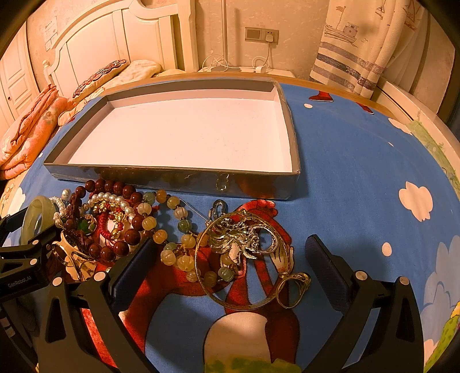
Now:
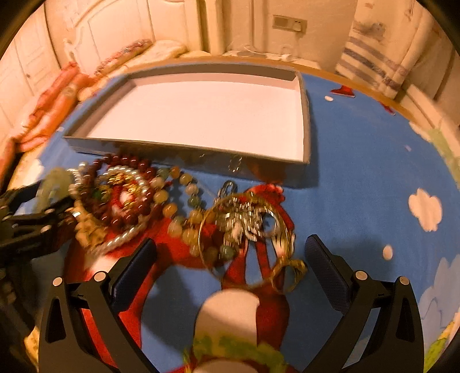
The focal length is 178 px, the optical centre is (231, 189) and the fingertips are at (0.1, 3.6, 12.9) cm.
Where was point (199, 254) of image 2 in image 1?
[197, 279]
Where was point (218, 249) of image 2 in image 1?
[217, 273]
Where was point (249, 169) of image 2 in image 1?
[238, 186]
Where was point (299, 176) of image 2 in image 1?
[289, 188]
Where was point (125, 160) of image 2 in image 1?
[107, 187]
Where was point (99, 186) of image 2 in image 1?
[84, 215]
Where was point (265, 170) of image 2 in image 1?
[254, 186]
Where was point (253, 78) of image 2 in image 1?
[231, 93]
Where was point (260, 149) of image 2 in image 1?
[246, 164]
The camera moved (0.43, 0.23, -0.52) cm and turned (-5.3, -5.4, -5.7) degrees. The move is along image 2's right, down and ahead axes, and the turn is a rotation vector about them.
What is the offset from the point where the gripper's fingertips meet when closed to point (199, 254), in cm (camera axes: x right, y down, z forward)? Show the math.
Match in image 1: (197, 279)
Lens distortion: too large to triangulate
Depth ≈ 10.6 cm
Right of the camera ≈ -2.0 cm
Down from the camera ≈ 4.1 cm
Offset = (right, down, depth) − fingertips = (-2.0, 4.1, 10.6) − (0.1, 3.6, 12.9) = (-2.1, 0.5, -2.3) cm
Between the fingers? maybe
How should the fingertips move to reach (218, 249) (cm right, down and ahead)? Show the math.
Match in image 1: (217, 273)
Lens distortion: small
With the camera's turn undone = (217, 273) rotated by (5.3, 5.4, 5.7) degrees = (227, 252)
Shift in x = 227 − 218 = 9 px, too small to triangulate
Depth ≈ 11.0 cm
Right of the camera ≈ -0.8 cm
Down from the camera ≈ 3.9 cm
Offset = (right, down, depth) − fingertips = (-0.8, 3.9, 11.0) − (0.1, 3.6, 12.9) = (-0.9, 0.3, -1.9) cm
Between the fingers? yes
